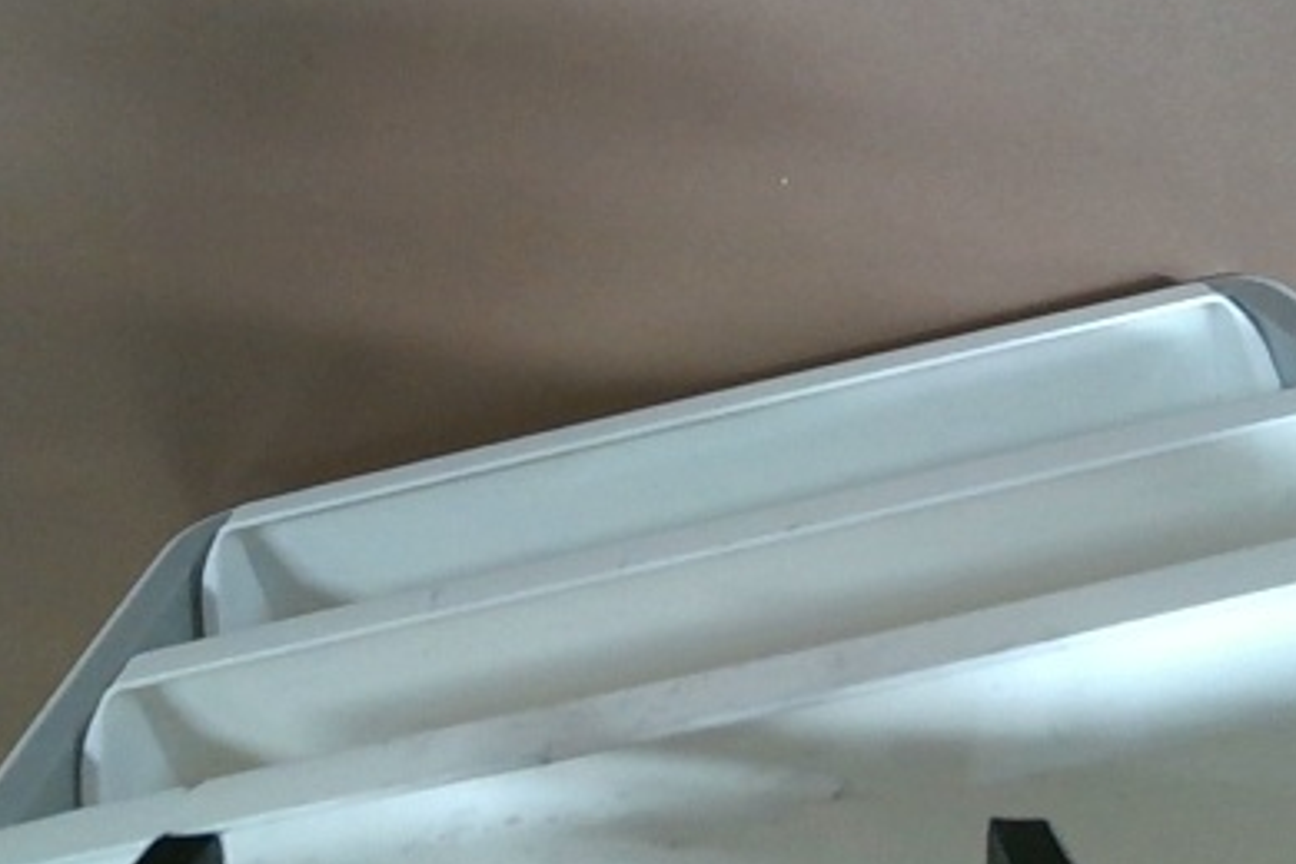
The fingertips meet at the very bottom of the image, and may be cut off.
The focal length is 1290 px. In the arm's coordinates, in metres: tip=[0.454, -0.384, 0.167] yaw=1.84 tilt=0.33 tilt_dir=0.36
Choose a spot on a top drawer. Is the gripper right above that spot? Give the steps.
Top drawer: pixel (948, 782)
Where the gripper would land: (616, 758)
Gap right in the picture ~ 0.046 m
Gap up in the picture ~ -0.006 m
Picture right, in the arm's axes = (cos(yaw), sin(yaw)) = (cos(1.84), sin(1.84)) = (-0.266, 0.964)
Picture up, in the arm's axes = (-sin(yaw), cos(yaw)) = (-0.964, -0.266)
Move = gap right * picture right + gap up * picture up = 0.046 * (-0.266, 0.964) + (-0.006) * (-0.964, -0.266) = (-0.006, 0.046) m
Target = tip + move = (0.454, -0.384) + (-0.006, 0.046) = (0.448, -0.338) m
Length of the move = sqrt((-0.006)**2 + 0.046**2) = 0.046 m
Lined up (within 0.02 m)? 0.046 >= 0.02, so no
